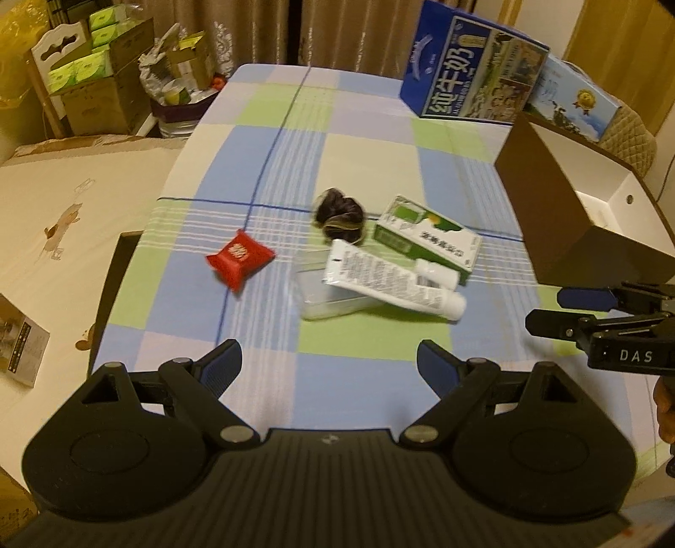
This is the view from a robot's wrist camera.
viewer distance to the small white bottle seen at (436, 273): 30 cm.
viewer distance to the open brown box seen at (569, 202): 29 cm.
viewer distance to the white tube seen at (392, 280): 28 cm.
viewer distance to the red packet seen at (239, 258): 29 cm.
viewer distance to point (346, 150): 43 cm.
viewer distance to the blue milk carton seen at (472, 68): 44 cm.
